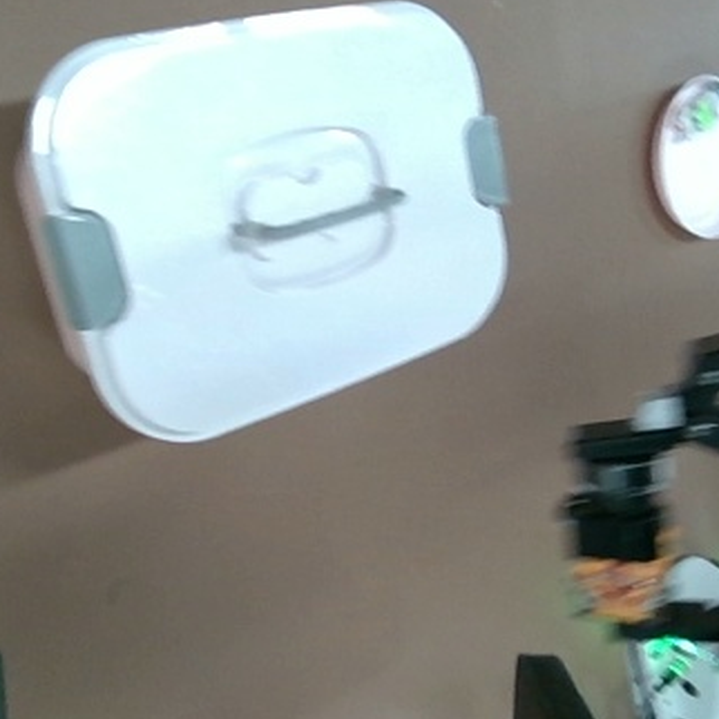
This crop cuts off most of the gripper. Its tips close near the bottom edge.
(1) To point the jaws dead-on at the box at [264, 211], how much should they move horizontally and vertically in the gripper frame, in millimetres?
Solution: left 20mm; up 130mm
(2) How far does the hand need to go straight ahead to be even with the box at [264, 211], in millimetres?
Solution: 377mm
